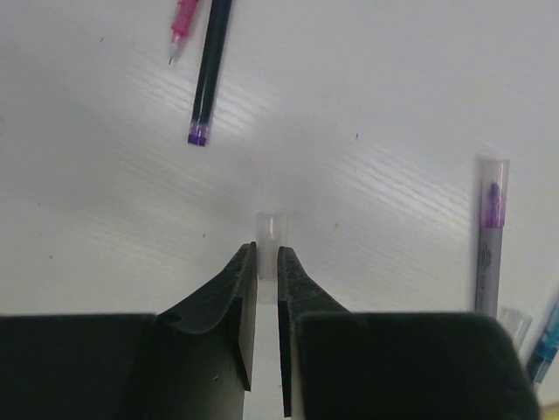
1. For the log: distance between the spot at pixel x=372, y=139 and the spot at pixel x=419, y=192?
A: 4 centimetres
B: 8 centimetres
A
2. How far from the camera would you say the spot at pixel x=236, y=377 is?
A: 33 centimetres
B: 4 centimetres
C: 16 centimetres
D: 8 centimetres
D
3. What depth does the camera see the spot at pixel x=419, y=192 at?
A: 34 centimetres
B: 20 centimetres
B
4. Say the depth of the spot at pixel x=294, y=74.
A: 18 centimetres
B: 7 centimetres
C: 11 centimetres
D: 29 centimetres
A
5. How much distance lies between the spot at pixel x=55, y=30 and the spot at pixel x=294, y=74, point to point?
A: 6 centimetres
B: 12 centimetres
B
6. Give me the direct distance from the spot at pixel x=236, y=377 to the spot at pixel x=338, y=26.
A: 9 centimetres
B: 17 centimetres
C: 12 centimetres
B
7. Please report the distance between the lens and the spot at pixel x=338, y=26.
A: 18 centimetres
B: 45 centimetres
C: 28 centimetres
A
